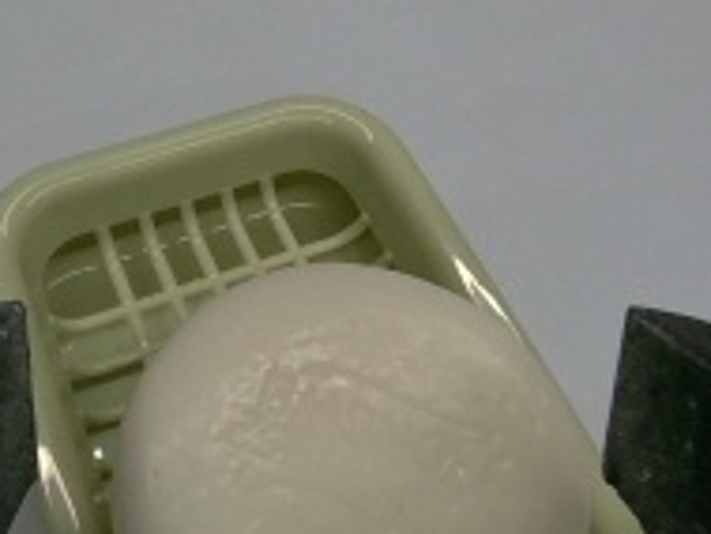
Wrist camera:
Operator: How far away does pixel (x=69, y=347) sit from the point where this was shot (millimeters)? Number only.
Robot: 144
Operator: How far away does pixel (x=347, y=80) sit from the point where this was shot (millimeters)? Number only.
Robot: 208
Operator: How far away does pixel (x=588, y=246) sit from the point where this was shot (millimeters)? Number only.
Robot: 192
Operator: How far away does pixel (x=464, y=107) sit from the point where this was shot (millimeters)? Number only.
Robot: 209
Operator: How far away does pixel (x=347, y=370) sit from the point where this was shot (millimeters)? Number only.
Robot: 110
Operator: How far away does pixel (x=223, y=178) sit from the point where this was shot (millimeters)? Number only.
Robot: 159
